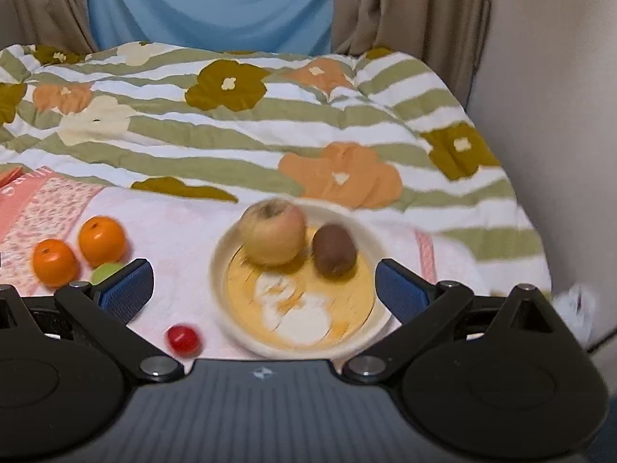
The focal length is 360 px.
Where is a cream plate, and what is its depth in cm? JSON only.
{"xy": [218, 266], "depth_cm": 36.3}
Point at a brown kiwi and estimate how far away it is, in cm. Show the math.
Location: (334, 250)
Edges: (312, 251), (358, 251)
Span in pixels = 358 - 312 = 46 px
Real span ≈ 4.9 cm
Depth = focal length · real span / span in pixels = 360 · 4.9 / 46 = 38.3 cm
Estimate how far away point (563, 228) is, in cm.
68.2
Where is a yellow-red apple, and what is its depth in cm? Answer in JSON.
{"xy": [274, 233], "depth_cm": 34.6}
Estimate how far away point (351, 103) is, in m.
0.94
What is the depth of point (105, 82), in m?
1.10
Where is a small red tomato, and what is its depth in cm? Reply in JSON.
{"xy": [184, 339], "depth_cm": 29.6}
